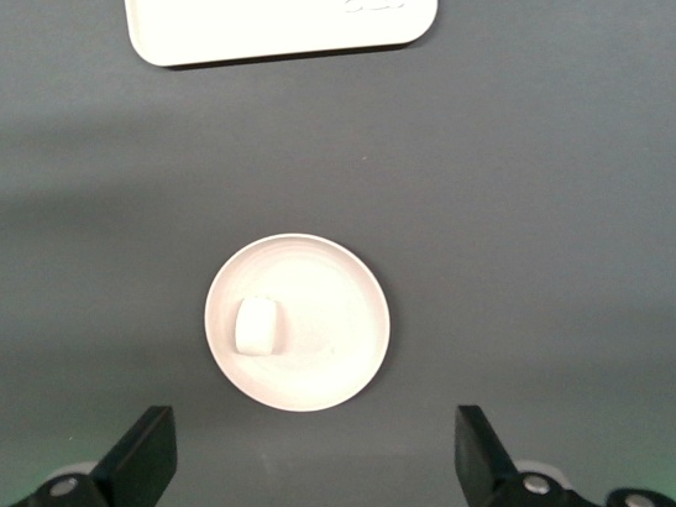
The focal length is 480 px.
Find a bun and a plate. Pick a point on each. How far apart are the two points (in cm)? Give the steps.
Bun: at (260, 327), depth ≈ 49.2 cm
Plate: at (321, 351), depth ≈ 52.9 cm
Gap in the image plane ≈ 7.0 cm
Depth gap = 52.9 - 49.2 = 3.7 cm
Total distance = √(gap in the image plane² + depth gap²) = √(7.0² + 3.7²) = 7.9 cm
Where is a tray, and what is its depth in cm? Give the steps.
Pixel: (262, 11)
Edge pixels: (126, 11), (436, 11)
Apparent size = 436 - 126 = 310 px
Actual size ≈ 30.8 cm
Depth = focal length · actual size / apparent size = 480 · 30.8 / 310 = 47.7 cm
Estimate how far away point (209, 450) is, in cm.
57.3
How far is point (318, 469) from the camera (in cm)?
56.7
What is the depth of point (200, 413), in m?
0.56
